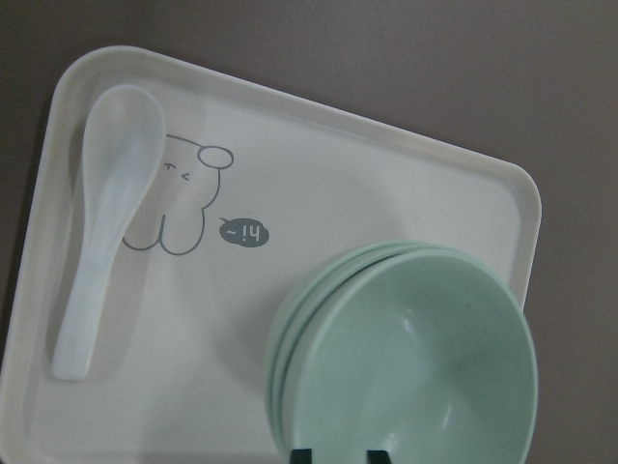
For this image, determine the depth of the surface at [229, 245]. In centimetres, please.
25.3
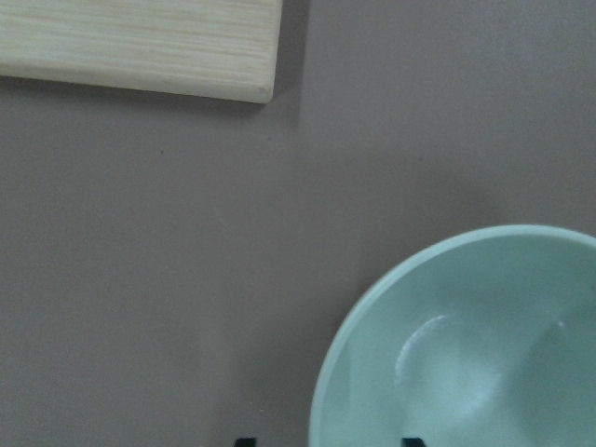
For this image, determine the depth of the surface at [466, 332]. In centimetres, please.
19.0
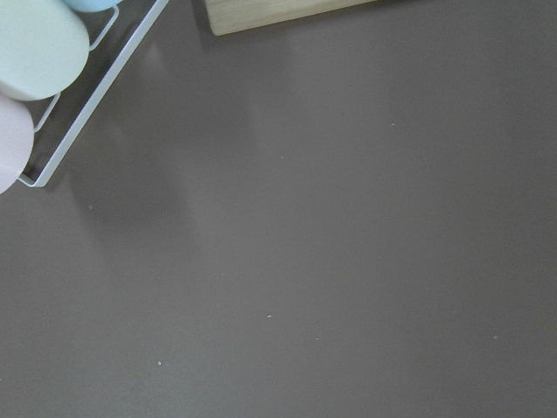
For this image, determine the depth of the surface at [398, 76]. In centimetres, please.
34.8
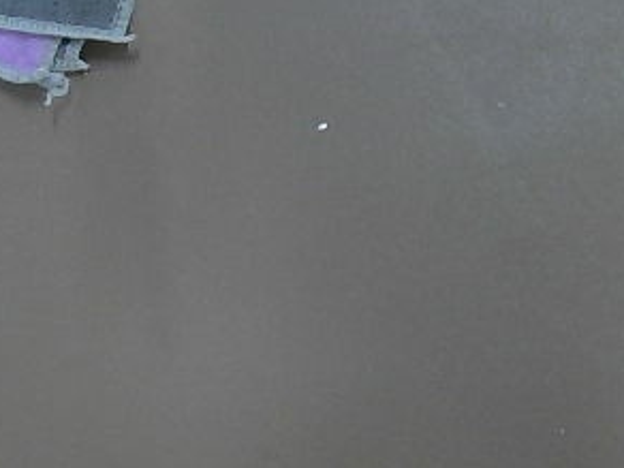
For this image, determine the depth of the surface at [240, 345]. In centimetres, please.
35.6
